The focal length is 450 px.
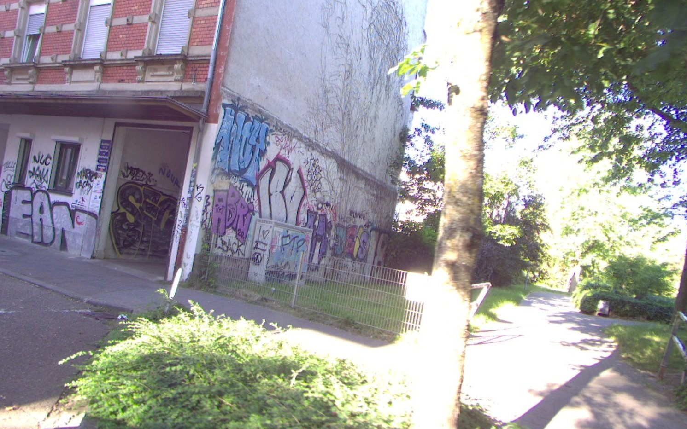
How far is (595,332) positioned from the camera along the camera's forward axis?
15.3m

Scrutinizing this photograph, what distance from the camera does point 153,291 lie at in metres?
8.48

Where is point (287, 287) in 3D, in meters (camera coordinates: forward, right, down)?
(10.57, -1.32, 1.66)

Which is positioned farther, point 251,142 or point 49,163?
point 49,163

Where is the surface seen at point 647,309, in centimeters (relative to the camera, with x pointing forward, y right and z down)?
(2144, 1388, 422)

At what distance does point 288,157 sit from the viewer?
12.2 m

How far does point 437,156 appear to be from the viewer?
16.2 metres

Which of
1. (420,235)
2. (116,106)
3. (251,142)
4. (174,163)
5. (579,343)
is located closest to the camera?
(116,106)

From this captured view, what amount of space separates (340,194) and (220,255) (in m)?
5.92

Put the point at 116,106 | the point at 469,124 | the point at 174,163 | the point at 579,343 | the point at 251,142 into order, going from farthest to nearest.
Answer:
the point at 174,163, the point at 579,343, the point at 251,142, the point at 116,106, the point at 469,124

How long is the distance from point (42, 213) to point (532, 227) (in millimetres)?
29476

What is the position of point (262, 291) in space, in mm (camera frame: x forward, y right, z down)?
(8978, -1628, 1488)

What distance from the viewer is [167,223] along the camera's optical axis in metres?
12.9

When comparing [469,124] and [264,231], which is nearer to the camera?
[469,124]

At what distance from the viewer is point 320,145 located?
13.8 meters

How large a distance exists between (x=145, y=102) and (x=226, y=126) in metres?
1.69

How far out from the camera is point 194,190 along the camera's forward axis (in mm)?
9643

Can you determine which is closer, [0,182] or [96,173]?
[96,173]

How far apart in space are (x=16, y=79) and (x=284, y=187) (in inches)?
346

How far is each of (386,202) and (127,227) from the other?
10556 mm

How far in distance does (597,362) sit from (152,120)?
10.8 m

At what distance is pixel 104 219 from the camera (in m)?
11.0

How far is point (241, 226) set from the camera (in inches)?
423
